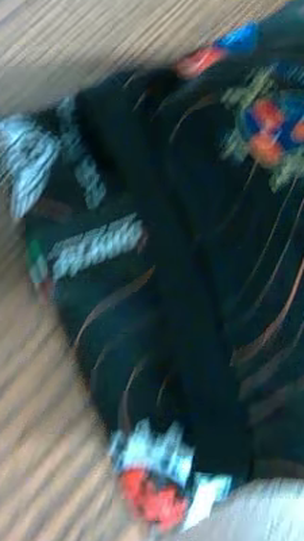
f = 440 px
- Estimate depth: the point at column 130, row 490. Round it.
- In camera coordinates, the point at column 130, row 490 has a depth of 0.16 meters.
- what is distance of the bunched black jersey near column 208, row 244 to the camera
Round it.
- From the lens, the bunched black jersey near column 208, row 244 is about 0.15 meters away.
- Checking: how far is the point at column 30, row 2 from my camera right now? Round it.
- The estimated depth of the point at column 30, row 2 from the camera is 0.21 meters.
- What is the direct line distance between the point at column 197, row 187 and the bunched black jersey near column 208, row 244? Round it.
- The segment joining the point at column 197, row 187 and the bunched black jersey near column 208, row 244 has a length of 0.02 meters.
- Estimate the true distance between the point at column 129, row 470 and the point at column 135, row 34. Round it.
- The distance of the point at column 129, row 470 from the point at column 135, row 34 is about 0.19 meters.
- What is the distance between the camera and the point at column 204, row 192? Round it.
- The point at column 204, row 192 appears at a camera distance of 0.15 meters.
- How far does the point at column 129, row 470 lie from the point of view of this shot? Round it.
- The range from the camera to the point at column 129, row 470 is 0.16 meters.
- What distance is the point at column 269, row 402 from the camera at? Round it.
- The camera sees the point at column 269, row 402 at a depth of 0.14 meters.
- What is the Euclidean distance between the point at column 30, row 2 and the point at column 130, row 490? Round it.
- Straight-line distance, the point at column 30, row 2 to the point at column 130, row 490: 0.22 meters.
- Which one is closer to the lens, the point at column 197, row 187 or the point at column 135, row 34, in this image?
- Of the point at column 197, row 187 and the point at column 135, row 34, the one in front from the camera's view is the point at column 197, row 187.
